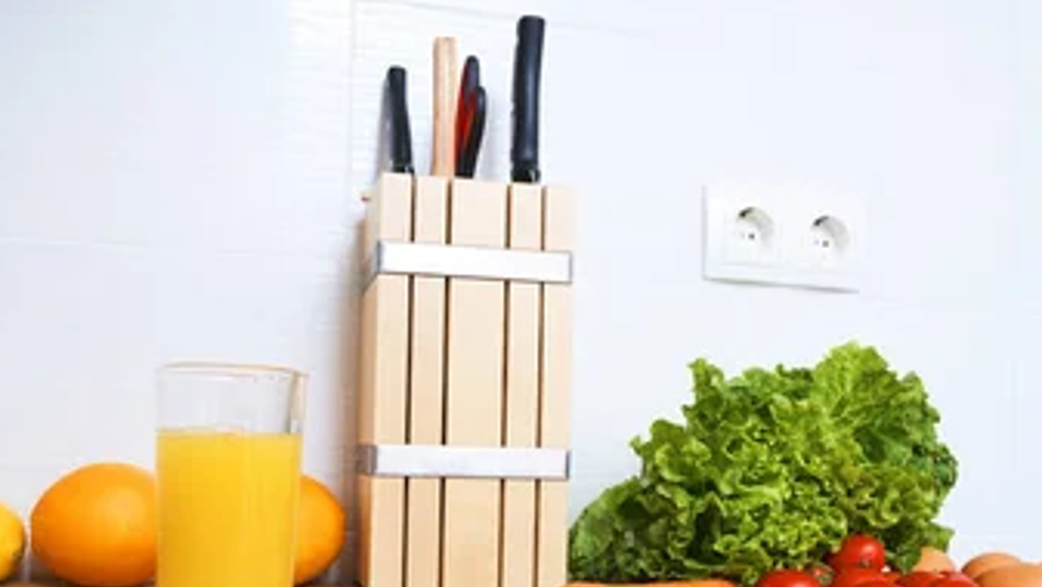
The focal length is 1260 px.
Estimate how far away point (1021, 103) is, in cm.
100.7
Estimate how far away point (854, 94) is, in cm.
96.5
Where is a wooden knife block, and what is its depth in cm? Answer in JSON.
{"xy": [465, 387], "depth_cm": 74.2}
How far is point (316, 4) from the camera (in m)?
0.85
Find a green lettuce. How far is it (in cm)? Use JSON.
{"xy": [774, 477], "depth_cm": 73.6}
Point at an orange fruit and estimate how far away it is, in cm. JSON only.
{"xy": [97, 526], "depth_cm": 71.7}
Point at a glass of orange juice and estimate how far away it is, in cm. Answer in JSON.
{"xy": [227, 520], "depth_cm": 50.9}
